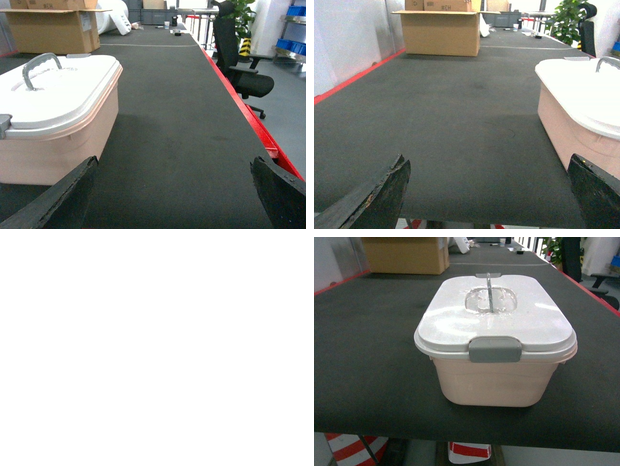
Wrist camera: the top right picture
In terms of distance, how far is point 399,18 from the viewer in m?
1.338

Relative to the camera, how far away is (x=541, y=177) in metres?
0.370

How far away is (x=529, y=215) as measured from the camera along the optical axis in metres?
0.321

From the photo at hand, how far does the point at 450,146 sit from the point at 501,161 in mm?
120

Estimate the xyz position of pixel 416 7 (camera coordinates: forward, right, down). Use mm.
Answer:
(1132, -324, -658)

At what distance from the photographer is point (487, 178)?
0.368 meters

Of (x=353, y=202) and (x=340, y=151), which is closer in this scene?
(x=353, y=202)

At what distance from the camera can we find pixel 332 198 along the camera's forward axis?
0.331 metres

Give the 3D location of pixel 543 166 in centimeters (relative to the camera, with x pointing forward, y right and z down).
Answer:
(39.5, 15.0, 10.0)

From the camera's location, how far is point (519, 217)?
32.0 centimetres

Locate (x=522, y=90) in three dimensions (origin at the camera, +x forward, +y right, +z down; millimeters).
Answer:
(739, 199, -105)

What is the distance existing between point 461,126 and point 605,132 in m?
0.337

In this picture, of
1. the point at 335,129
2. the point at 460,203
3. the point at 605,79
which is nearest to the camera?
the point at 460,203

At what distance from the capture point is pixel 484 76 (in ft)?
2.906

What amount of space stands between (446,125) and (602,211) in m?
0.463

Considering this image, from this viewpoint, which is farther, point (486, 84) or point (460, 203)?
point (486, 84)

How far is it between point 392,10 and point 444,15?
39.4cm

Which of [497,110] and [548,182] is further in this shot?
[497,110]

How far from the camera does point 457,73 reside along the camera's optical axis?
916mm

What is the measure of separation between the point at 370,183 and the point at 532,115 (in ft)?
1.792

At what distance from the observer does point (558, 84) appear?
14.49 inches

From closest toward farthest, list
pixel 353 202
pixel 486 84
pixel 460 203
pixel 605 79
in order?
pixel 353 202, pixel 460 203, pixel 605 79, pixel 486 84

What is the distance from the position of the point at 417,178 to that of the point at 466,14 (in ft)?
3.079
